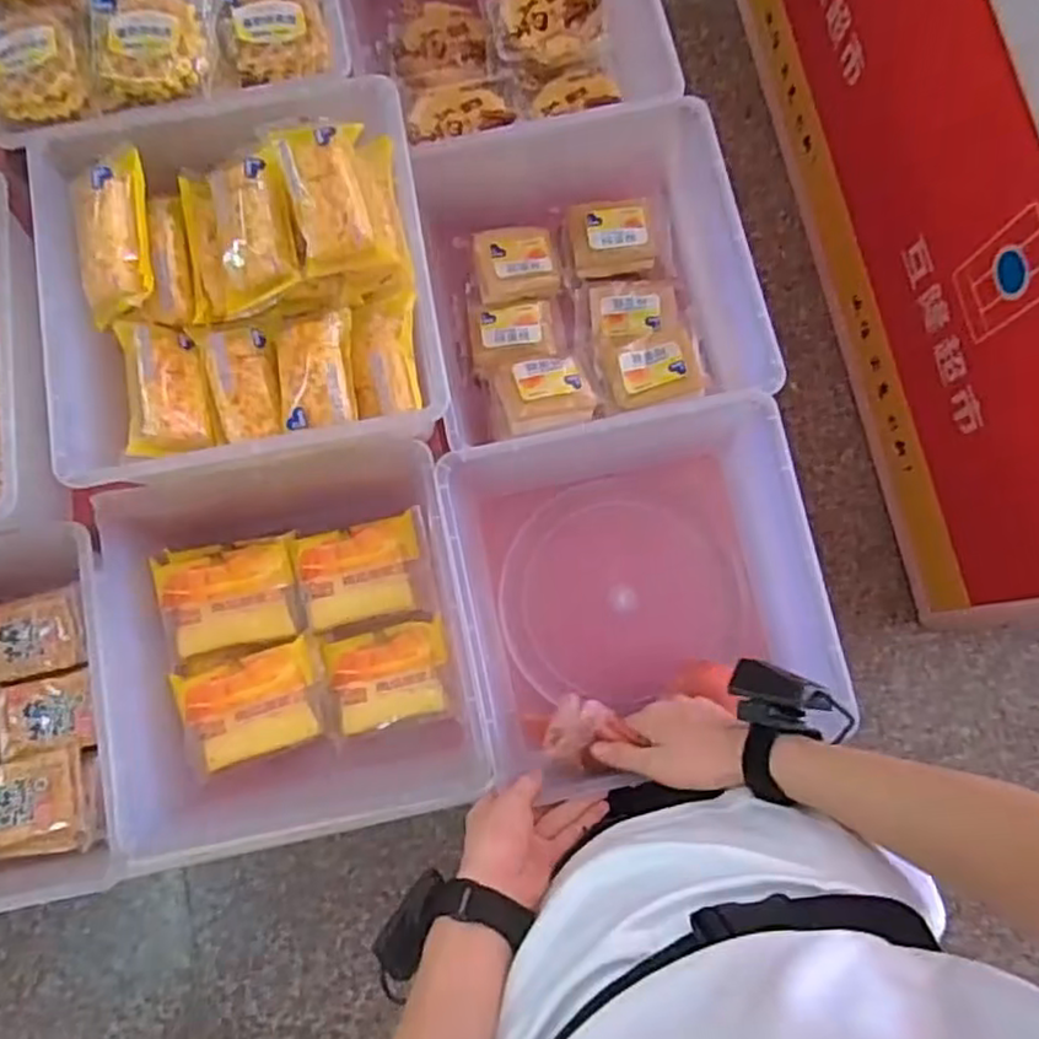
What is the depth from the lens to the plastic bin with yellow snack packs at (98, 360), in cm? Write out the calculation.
Opposite edges: (39, 310), (426, 252)
Real size across the view ~ 32.2 cm
Apparent size = sqrt((426 - 39)**2 + (310 - 252)**2) = 391 px
Focal length ~ 810 px
Depth = focal length * real size / apparent size = 810 * 32.2 / 391 = 66.7 cm
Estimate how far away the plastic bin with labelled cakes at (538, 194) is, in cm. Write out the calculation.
Opposite edges: (432, 294), (747, 240)
Real size across the view ~ 30.9 cm
Apparent size = sqrt((747 - 432)**2 + (294 - 240)**2) = 320 px
Depth = focal length * real size / apparent size = 810 * 30.9 / 320 = 78.2 cm
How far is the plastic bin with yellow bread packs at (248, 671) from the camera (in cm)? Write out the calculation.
Opposite edges: (98, 688), (462, 614)
Real size across the view ~ 33.6 cm
Apparent size = sqrt((462 - 98)**2 + (688 - 614)**2) = 371 px
Depth = focal length * real size / apparent size = 810 * 33.6 / 371 = 73.4 cm
